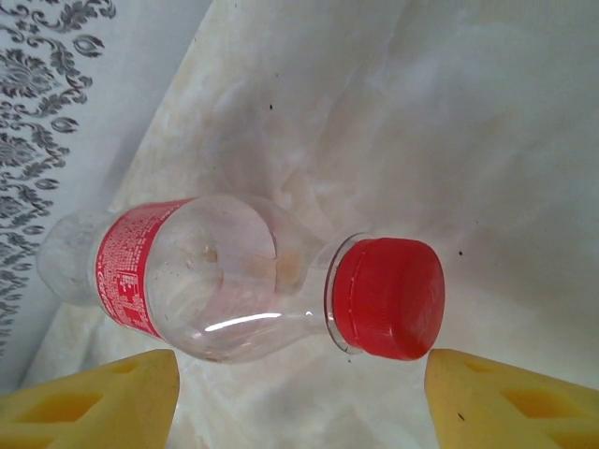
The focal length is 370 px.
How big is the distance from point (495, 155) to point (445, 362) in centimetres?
6.2

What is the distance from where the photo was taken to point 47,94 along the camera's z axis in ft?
0.71

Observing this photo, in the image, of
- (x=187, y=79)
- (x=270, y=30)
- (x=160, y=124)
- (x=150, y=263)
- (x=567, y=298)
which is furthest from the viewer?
(x=160, y=124)

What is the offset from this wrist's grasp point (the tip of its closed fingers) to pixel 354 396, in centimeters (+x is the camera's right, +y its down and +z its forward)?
(2.1, 3.1, 5.1)

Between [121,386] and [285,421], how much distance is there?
11.9 cm

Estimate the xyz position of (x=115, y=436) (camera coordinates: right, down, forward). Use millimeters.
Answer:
(-32, 37, 64)

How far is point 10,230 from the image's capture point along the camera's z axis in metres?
0.29

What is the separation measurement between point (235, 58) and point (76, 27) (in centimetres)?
9.0

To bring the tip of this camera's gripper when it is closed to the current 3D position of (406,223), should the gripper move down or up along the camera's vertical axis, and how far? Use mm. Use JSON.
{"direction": "up", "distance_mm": 37}

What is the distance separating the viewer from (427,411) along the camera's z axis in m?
0.12

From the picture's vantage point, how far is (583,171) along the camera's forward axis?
0.09 m

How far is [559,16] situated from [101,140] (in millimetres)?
268

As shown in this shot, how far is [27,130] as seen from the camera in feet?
0.76

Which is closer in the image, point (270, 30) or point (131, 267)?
point (131, 267)

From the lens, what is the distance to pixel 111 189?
30.7cm

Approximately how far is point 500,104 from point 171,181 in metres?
0.19

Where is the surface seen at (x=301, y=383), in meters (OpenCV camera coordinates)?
(0.001, 0.069, 0.163)

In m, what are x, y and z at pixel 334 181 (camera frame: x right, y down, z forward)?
(0.014, -0.018, 0.146)

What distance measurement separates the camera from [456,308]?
0.12m

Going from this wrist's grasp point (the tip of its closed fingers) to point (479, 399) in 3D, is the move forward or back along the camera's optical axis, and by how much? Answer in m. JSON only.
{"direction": "back", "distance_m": 0.026}

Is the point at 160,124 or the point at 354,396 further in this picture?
the point at 160,124

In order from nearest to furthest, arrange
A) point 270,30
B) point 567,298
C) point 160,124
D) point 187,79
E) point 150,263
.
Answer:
1. point 567,298
2. point 150,263
3. point 270,30
4. point 187,79
5. point 160,124

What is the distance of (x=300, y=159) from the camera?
0.516 ft

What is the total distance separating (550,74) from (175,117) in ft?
0.63

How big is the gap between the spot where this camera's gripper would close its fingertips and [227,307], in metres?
0.03

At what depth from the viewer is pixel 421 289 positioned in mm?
86

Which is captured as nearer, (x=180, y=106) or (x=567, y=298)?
(x=567, y=298)
